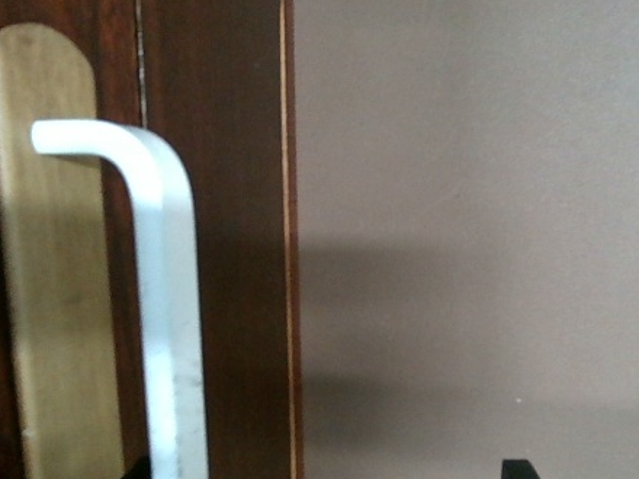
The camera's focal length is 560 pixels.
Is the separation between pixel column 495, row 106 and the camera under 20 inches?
Yes
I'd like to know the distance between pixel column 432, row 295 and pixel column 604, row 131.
About 4.0 inches
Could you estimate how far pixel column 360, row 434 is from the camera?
About 10.9 inches
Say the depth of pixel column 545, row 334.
About 9.5 inches
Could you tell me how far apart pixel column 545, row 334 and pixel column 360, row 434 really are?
About 4.1 inches
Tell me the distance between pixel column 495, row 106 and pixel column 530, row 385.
About 5.0 inches
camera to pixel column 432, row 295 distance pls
About 10.2 inches
